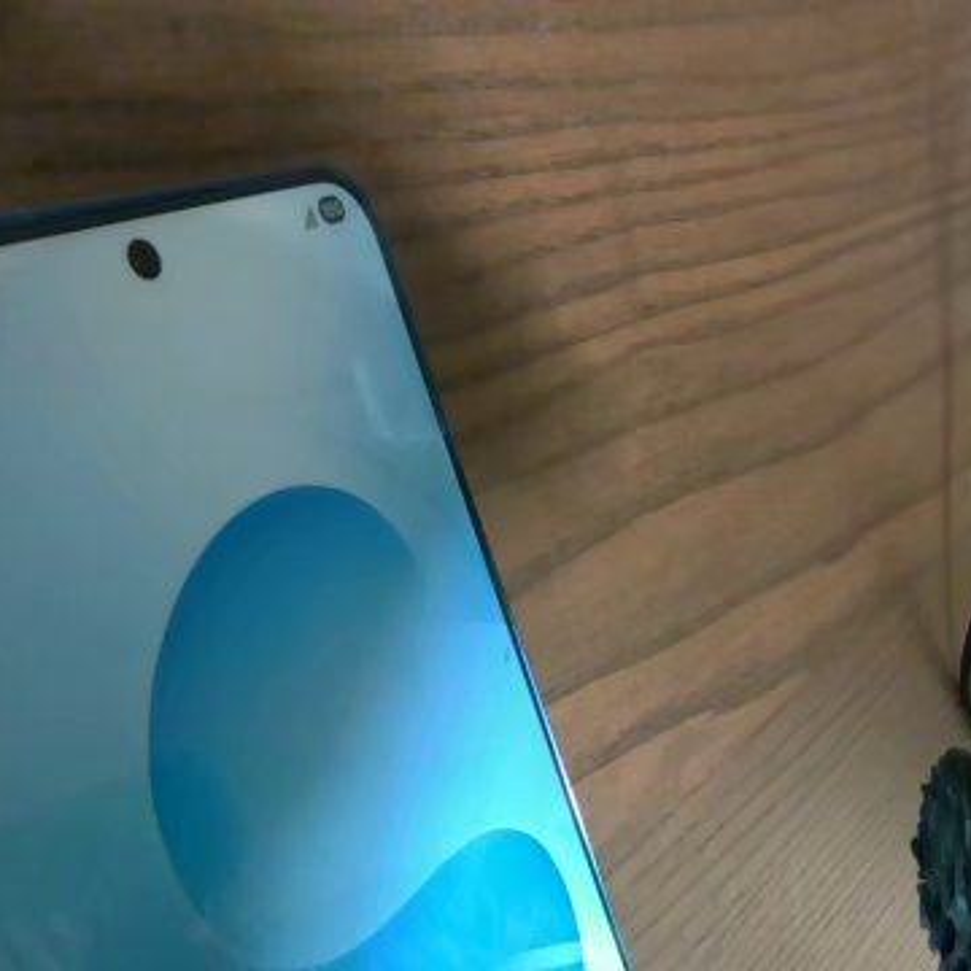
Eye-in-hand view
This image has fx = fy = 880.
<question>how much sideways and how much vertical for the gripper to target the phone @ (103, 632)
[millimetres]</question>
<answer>Left 46 mm, up 19 mm.</answer>
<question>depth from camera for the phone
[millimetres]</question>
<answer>Approximately 90 mm.</answer>
